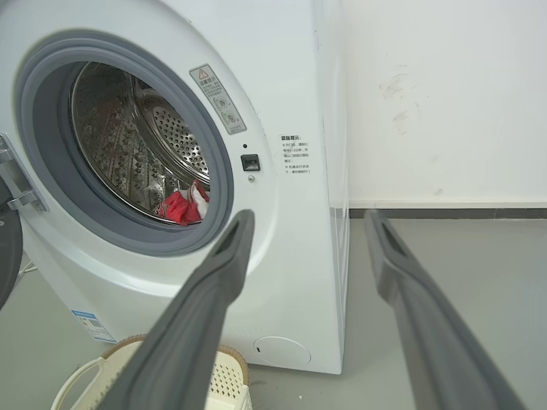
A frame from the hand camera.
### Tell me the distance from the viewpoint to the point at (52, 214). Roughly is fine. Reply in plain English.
537 mm from the camera.

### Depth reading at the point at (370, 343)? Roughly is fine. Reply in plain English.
It's roughly 620 mm from the lens.

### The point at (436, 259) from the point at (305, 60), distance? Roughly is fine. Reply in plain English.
753 mm

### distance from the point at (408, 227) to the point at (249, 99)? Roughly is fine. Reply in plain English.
It comes to 827 mm.

